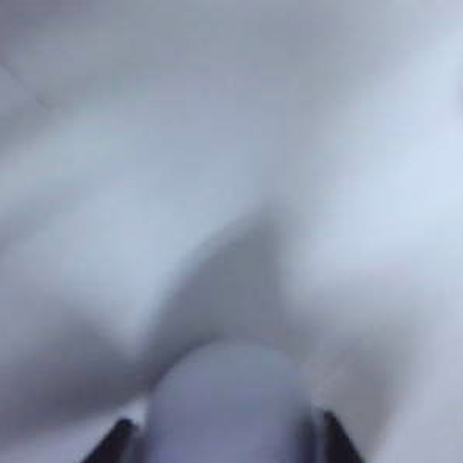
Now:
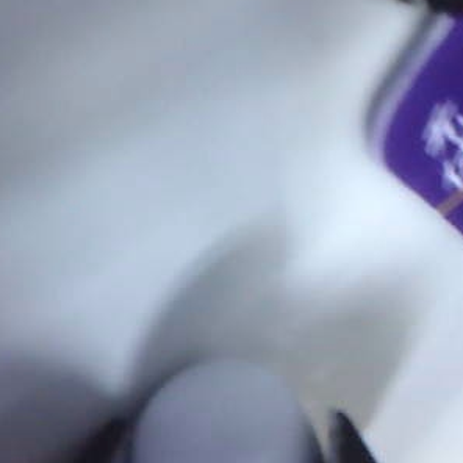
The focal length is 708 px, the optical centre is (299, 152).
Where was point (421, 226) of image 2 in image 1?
out of view
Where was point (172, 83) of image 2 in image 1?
[320, 41]
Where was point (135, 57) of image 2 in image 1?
[294, 19]
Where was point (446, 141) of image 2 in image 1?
out of view
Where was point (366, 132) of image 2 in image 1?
out of view
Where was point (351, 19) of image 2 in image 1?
out of view
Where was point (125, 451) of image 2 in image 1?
on the gripper
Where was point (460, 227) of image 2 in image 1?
out of view
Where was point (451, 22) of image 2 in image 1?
out of view
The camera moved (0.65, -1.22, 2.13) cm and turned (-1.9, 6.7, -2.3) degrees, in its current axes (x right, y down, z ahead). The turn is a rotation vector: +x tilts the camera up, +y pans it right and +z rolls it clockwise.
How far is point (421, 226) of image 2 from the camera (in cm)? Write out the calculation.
Match in image 1: out of view, so can't triangulate
Depth by eye ≈ 14.6 cm
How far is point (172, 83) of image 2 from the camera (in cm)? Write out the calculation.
Match in image 1: (320, 41)
Lens distortion: small
Without the rotation = (320, 41) rotated by (1.9, -6.7, 2.3) degrees = (242, 16)
Parallax in x = 242 - 172 = 70 px
Pixels from centre = 242 - 299 = -57 px
Depth = (focal length × move right - pixels from centre × move ahead) / parallax = (708 × 0.65 - (-57) × 2.13) / 70 = (460.2 - (-121.41)) / 70 = 581.61 / 70 = 8.3 cm
